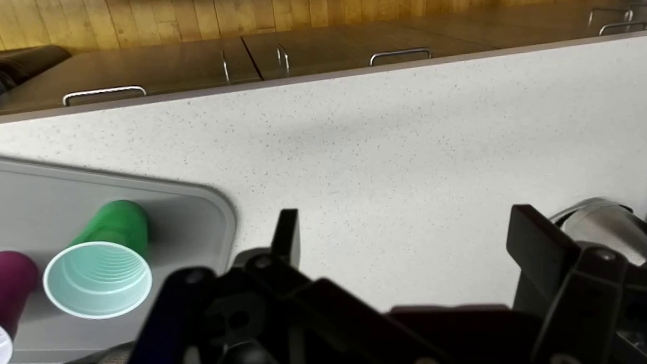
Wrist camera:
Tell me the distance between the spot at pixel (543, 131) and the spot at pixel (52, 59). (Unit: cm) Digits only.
113.3
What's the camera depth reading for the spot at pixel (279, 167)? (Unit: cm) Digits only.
51.2
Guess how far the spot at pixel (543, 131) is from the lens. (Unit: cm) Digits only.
59.5
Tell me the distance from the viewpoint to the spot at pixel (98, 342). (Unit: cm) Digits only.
55.9
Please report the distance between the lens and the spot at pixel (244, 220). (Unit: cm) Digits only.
53.5
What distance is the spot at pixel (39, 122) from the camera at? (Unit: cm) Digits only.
42.0
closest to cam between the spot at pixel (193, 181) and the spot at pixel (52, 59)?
spot at pixel (193, 181)
